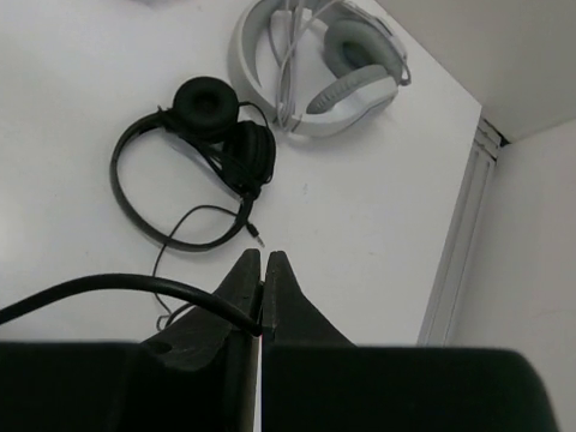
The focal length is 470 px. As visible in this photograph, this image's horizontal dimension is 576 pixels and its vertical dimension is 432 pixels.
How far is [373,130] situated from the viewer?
657 millimetres

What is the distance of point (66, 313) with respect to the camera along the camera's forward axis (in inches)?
16.12

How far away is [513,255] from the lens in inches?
27.46

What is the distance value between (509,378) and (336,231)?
0.552m

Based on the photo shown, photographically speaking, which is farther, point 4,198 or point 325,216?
point 325,216

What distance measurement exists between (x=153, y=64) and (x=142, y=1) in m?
0.076

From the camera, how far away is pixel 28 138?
1.385ft

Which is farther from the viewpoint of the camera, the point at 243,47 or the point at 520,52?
the point at 520,52

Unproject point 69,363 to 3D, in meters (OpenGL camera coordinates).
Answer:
(-0.015, -0.010, -0.033)

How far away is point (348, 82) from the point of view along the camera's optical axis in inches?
20.95

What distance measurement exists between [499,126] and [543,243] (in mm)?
258

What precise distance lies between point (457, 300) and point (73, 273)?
20.56 inches

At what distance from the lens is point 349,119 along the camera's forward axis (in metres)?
0.541

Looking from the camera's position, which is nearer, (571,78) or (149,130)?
(149,130)

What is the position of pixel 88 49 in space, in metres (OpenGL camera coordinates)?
(-0.204, 0.169, -0.469)

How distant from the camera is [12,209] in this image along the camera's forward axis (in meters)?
0.404

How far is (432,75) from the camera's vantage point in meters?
0.758

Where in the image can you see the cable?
(65, 289)
